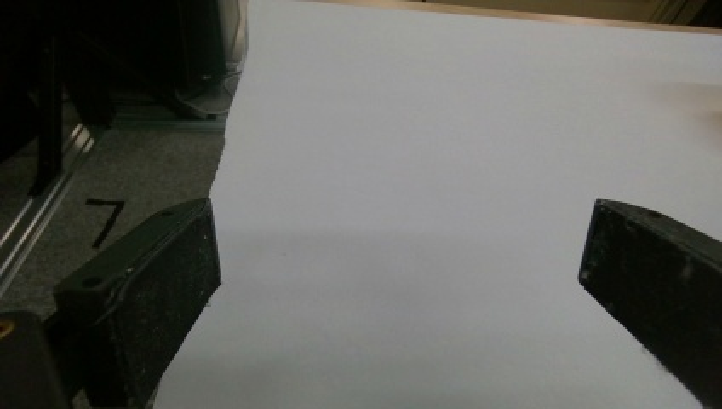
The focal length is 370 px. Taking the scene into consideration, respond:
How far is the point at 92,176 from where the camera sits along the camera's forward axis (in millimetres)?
877

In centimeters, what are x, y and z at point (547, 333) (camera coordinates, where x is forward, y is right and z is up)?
(17.2, 8.7, -6.0)

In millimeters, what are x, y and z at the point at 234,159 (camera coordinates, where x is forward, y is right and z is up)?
(236, -81, 29)

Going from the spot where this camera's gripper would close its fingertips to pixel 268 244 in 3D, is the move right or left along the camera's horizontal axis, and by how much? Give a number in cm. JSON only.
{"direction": "left", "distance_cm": 5.8}

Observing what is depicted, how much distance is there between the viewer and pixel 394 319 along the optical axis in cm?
16.9

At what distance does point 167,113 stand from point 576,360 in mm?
1113

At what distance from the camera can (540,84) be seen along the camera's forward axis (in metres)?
0.352

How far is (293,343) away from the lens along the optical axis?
157 mm

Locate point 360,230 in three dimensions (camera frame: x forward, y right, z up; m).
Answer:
(0.204, -0.001, -0.014)

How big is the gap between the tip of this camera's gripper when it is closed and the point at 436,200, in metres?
0.121

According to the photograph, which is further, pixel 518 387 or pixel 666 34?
pixel 666 34

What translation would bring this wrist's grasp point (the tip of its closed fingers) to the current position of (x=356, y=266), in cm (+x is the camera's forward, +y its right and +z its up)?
(7.6, -1.2, -2.9)

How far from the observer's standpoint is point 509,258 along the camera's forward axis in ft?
0.659

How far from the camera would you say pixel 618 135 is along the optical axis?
0.301 m

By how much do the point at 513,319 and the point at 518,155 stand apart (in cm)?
13.6

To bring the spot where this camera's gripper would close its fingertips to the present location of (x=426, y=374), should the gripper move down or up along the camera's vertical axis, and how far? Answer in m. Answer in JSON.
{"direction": "down", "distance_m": 0.069}

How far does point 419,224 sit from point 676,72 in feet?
1.306

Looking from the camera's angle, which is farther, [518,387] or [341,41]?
[341,41]

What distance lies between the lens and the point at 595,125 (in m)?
0.309

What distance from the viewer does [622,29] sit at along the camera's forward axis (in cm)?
48.3

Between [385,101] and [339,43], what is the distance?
108 millimetres

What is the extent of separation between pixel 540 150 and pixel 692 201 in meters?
0.103

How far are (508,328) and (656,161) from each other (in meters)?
0.213

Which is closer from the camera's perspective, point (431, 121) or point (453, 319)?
point (453, 319)

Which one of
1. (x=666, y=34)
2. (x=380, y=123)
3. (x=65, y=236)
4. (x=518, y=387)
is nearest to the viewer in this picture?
(x=518, y=387)

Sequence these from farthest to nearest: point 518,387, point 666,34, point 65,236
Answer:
point 65,236 > point 666,34 > point 518,387

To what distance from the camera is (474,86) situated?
0.335 meters
